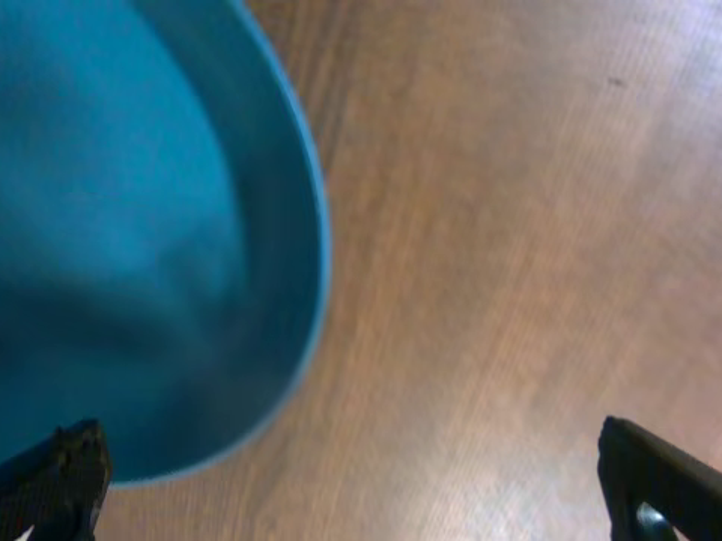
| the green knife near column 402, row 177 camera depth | Not found |
| the spot at column 456, row 510 to the spot at column 315, row 54 straight line | 8 in |
| the blue bowl near column 63, row 226 distance from the spot at column 206, row 132 | 3 in |
